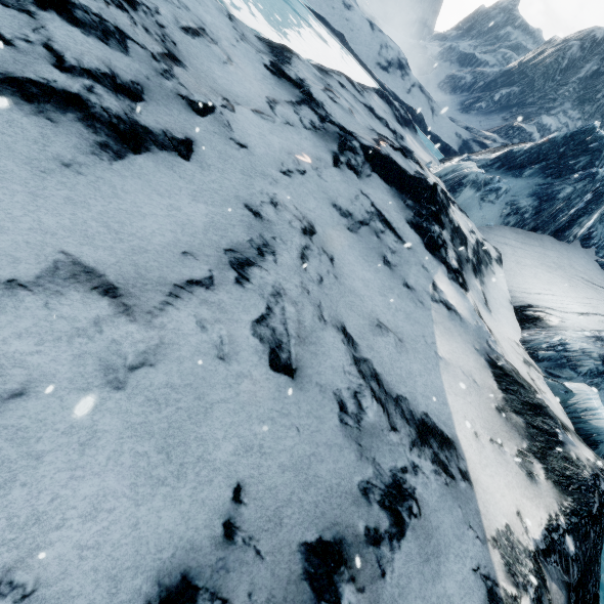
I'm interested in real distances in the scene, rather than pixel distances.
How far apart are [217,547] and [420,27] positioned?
103681 mm

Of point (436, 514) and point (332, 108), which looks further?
point (332, 108)

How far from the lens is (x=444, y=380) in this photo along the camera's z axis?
6721 mm

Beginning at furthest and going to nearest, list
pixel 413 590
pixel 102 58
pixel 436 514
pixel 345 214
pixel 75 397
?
pixel 345 214 > pixel 102 58 > pixel 436 514 > pixel 413 590 > pixel 75 397

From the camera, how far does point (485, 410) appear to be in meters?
6.83

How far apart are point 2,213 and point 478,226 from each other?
1943cm

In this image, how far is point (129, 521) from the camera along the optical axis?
251cm

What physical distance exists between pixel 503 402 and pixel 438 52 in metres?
78.9

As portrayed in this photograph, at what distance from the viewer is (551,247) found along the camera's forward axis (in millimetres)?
18422

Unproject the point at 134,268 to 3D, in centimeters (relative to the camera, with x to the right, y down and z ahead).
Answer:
(-192, -38, 376)

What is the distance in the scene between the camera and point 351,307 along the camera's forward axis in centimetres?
617

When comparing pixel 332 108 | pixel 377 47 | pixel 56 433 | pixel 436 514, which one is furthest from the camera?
pixel 377 47

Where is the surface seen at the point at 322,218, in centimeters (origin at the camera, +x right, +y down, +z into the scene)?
(48, -190, 748)

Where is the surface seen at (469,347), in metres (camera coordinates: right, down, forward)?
(4.18, 1.14, 8.19)

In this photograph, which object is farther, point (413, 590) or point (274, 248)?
point (274, 248)

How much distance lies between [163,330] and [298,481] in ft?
6.96

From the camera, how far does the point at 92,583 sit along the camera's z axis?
223 cm

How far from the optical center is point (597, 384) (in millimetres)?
11157

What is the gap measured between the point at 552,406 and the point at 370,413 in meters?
7.22

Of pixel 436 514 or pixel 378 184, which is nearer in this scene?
pixel 436 514

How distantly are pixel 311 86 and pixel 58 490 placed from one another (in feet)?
41.7

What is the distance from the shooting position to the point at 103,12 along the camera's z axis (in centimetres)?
549

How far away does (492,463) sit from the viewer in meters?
5.76
